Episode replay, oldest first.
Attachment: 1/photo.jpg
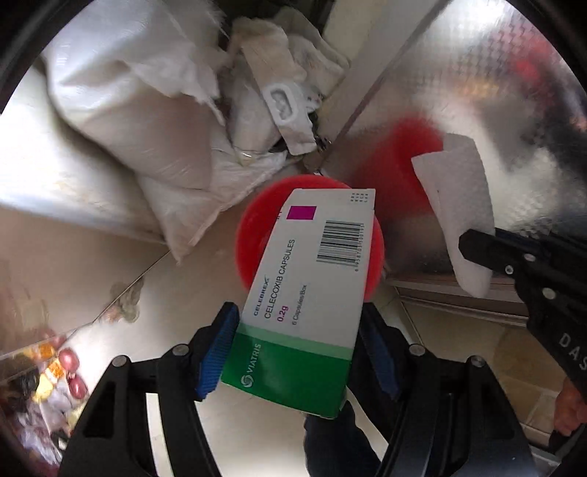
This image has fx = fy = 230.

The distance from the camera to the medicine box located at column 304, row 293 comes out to 103 millimeters.
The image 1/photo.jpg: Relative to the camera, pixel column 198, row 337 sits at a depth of 81 millimeters.
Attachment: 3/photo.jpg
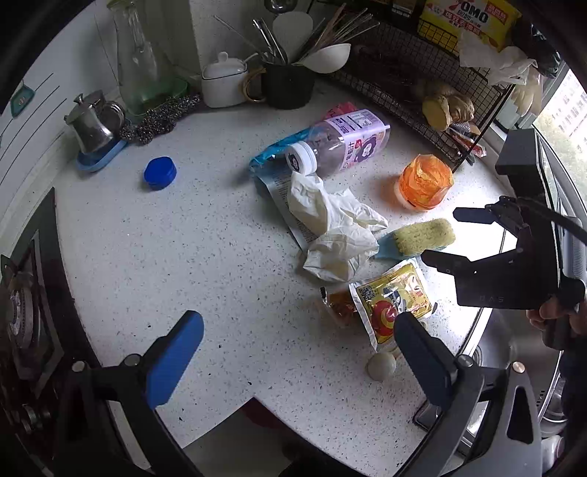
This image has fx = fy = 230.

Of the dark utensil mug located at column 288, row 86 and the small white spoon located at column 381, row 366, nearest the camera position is the small white spoon.
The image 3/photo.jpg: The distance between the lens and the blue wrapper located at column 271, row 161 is 228 millimeters.
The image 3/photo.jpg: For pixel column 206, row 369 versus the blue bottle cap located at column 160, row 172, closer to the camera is pixel column 206, row 369.
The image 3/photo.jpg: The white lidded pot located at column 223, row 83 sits 254 millimeters from the camera.
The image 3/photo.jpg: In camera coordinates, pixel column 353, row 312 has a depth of 196 millimeters.
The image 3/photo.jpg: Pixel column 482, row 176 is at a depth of 305 millimeters.
